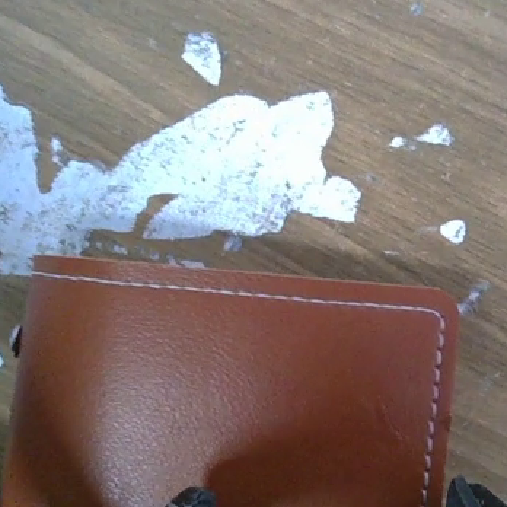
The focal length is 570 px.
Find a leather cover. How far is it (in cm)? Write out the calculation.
Pixel: (289, 394)
Endpoints: (8, 450), (443, 488)
Apparent size = √((443 − 8)² + (488 − 450)²) = 437 px
Actual size ≈ 7.6 cm
Depth = focal length × actual size / apparent size = 570 × 7.6 / 437 = 9.9 cm
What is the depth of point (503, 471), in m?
0.106
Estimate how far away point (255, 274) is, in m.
0.095
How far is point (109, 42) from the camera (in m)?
0.111
